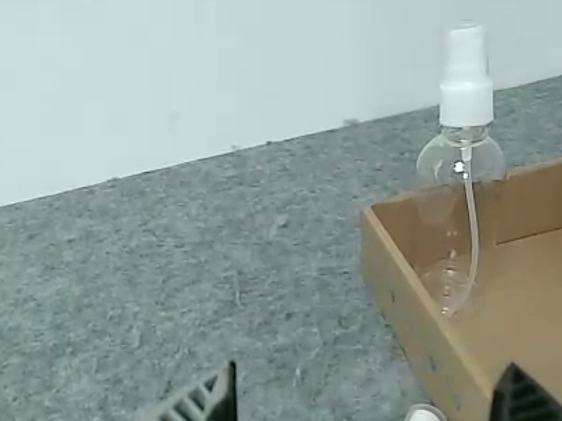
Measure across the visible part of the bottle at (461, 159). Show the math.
Real size ~ 13.4 cm
Endpoints: (455, 314), (467, 24)
Apparent size = sqrt((467 - 455)**2 + (314 - 24)**2) = 290 px
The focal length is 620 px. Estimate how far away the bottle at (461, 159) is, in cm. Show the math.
Depth = focal length * real size / apparent size = 620 * 13.4 / 290 = 28.6 cm
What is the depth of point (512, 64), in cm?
50.7
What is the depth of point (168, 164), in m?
0.456
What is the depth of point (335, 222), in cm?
37.4
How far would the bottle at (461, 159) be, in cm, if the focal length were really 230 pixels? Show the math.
Depth = focal length * real size / apparent size = 230 * 13.4 / 290 = 10.6 cm
